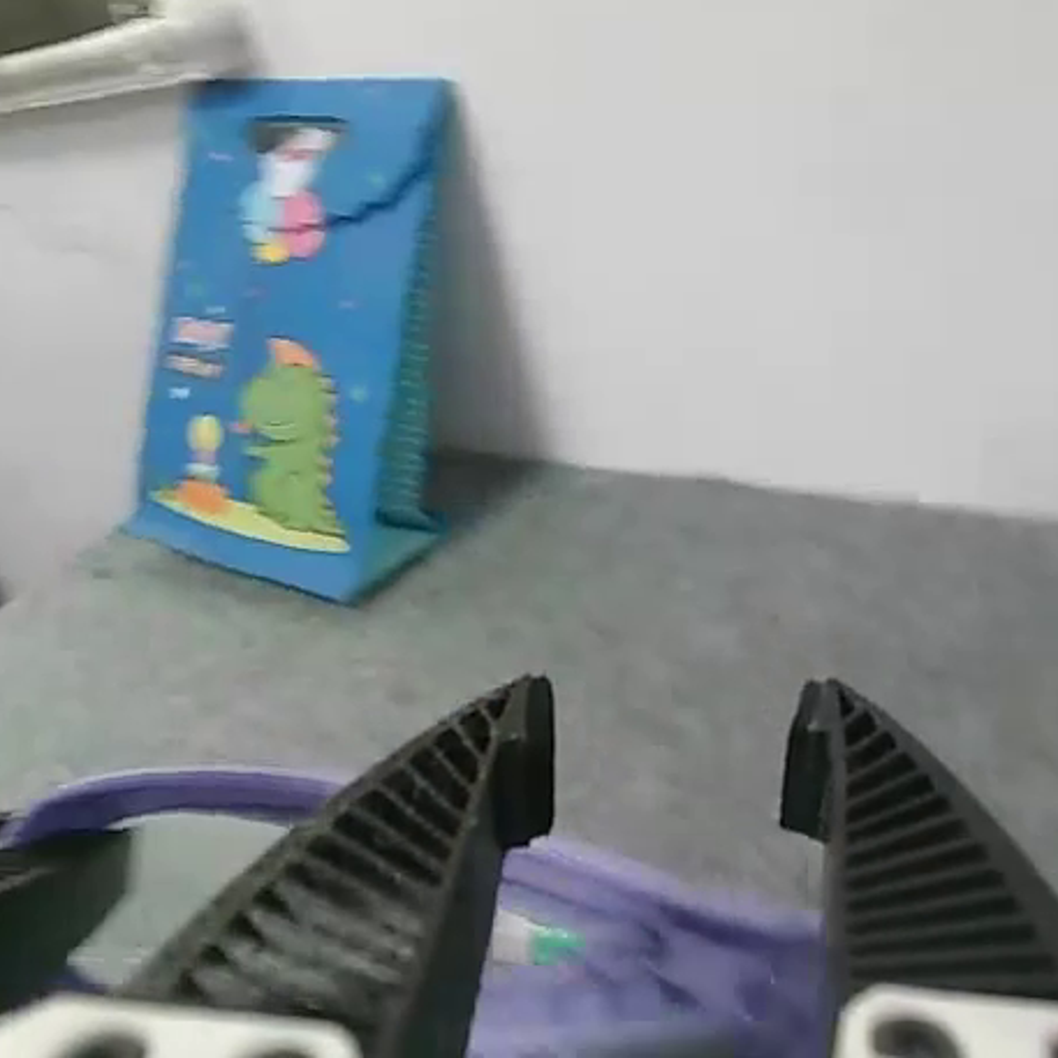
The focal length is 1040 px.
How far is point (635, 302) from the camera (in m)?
0.534
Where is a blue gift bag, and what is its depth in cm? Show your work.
Position in the image: (302, 329)
Edge pixels: (280, 582), (302, 80)
Span in pixels = √((302 − 280)² + (582 − 80)²) = 502 px
Real span ≈ 27.3 cm
Depth = focal length × real span ÷ span in pixels = 1040 × 27.3 ÷ 502 = 56.6 cm
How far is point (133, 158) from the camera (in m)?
0.709
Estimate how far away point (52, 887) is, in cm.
16.4
